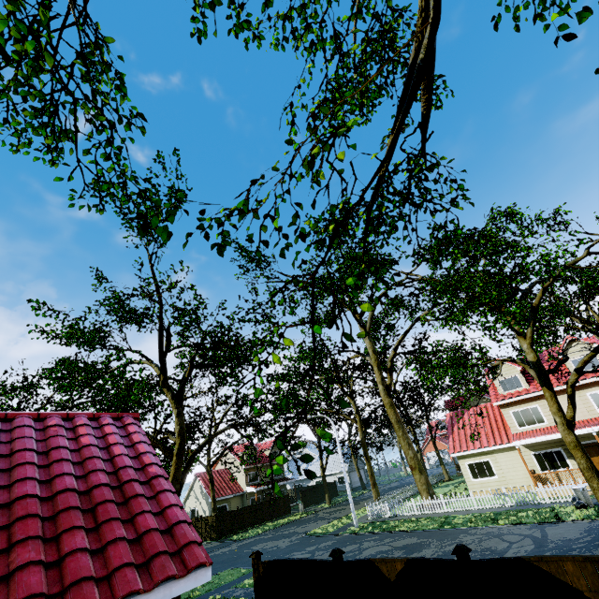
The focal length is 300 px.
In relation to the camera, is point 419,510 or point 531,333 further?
point 419,510

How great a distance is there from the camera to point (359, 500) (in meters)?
38.6

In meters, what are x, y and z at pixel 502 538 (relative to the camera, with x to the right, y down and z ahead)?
(9.98, 11.78, 14.75)

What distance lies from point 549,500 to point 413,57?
26.2 metres

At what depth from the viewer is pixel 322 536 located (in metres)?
23.0

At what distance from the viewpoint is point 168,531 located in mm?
5492

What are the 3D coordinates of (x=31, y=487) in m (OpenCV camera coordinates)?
(-4.61, 3.23, 5.15)

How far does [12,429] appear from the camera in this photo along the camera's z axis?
20.7 ft

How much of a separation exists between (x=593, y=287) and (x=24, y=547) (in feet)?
160

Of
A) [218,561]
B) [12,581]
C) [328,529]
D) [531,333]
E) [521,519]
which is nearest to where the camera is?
[12,581]

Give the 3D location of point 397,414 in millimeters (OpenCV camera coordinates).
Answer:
(8955, 10497, 27422)

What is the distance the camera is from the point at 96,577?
4.30m

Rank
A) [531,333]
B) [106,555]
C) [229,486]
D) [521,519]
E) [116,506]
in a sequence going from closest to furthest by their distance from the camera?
[106,555] < [116,506] < [531,333] < [521,519] < [229,486]

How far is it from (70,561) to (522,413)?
2857cm

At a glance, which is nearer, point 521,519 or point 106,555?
point 106,555

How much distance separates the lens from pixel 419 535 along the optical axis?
18047 millimetres

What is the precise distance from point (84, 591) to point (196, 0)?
26.6 ft

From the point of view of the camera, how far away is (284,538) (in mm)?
25062

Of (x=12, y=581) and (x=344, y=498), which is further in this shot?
(x=344, y=498)

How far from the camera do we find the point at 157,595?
451 cm

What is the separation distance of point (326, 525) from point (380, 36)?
111ft

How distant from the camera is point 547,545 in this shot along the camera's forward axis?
12.9 meters

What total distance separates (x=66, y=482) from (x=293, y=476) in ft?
198
